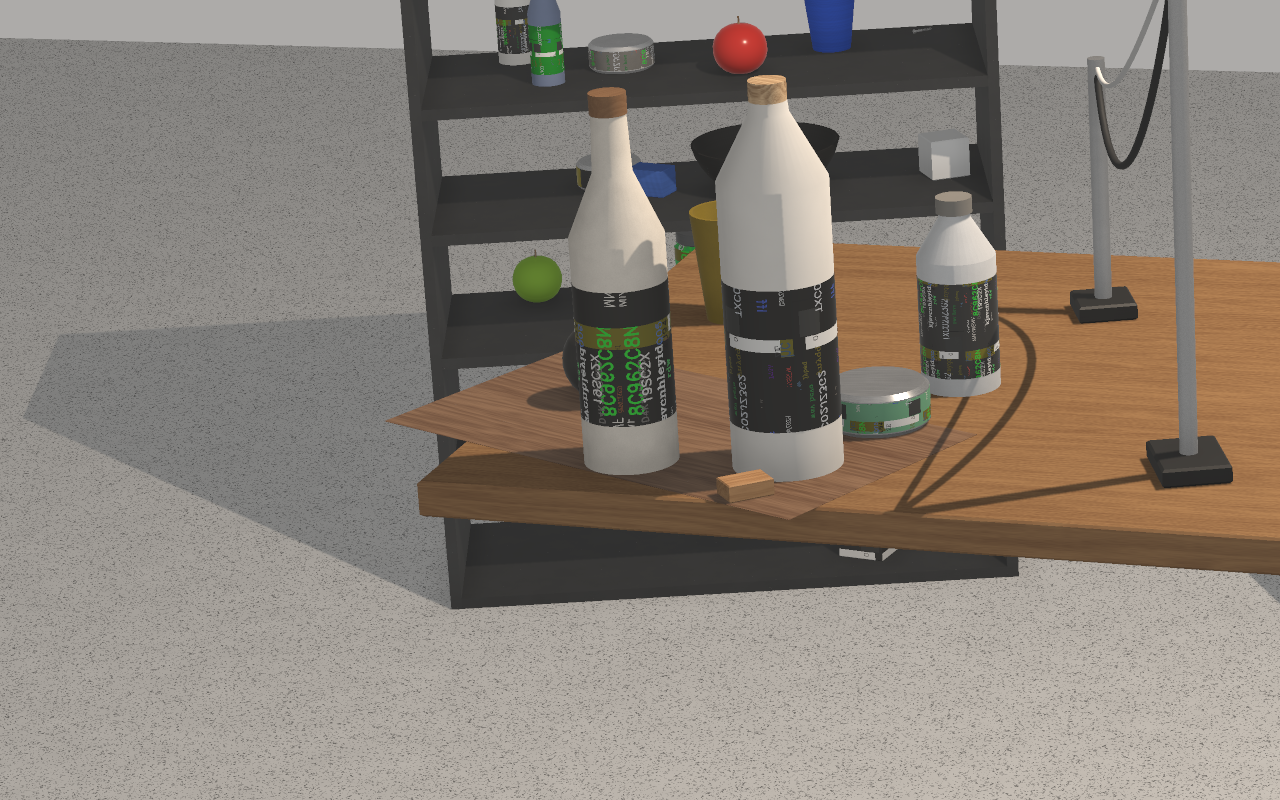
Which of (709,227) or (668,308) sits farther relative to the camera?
(709,227)

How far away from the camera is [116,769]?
16.896ft

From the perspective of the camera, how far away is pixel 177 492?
20.003 ft

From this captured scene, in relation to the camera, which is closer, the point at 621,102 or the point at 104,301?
the point at 621,102

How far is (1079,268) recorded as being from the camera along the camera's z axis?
12.490 feet

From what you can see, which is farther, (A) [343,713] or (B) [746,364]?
(A) [343,713]

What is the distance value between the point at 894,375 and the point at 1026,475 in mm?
187

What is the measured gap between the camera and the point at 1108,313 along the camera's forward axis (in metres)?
3.650

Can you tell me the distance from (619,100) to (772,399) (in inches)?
10.21

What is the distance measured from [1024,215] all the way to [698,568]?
1.711 meters

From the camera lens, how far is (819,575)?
5576 millimetres

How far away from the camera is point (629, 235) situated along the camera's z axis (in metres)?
3.302

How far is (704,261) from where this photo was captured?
3702 mm

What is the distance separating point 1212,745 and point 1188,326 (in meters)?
1.841

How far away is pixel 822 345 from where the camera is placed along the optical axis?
10.822ft

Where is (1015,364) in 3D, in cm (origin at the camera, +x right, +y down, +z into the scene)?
(31.3, -3.0, 356.0)

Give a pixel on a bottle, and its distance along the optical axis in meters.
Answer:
[621, 308], 3.315 meters

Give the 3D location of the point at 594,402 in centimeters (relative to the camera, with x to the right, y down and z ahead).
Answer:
(-3.6, 0.2, 335.0)
